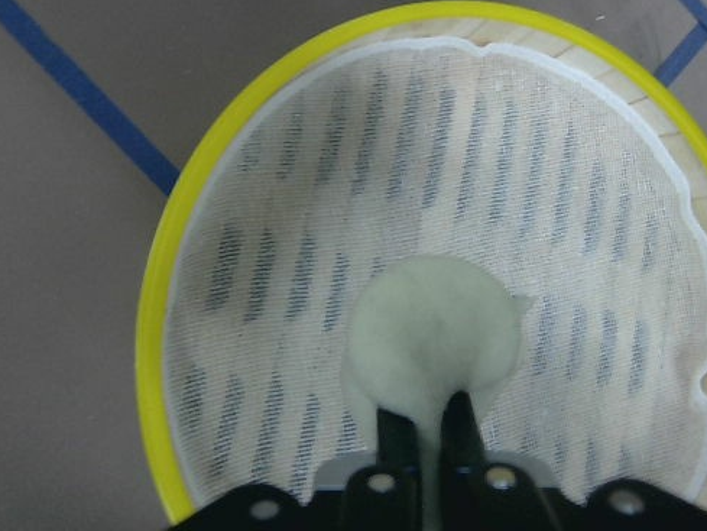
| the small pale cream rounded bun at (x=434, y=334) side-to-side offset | right 0.3 cm |
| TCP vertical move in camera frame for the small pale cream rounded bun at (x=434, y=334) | up |
